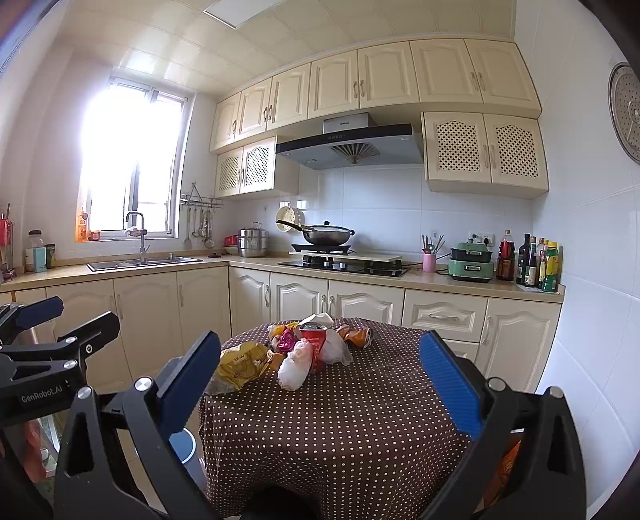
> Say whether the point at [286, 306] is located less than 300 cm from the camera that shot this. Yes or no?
Yes.
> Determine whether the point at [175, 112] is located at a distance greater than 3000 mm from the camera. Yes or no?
No.
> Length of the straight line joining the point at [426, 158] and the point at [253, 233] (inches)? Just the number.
56.9
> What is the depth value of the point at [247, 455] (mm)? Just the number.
278
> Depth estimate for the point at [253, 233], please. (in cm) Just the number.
201.6
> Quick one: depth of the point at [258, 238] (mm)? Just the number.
2034
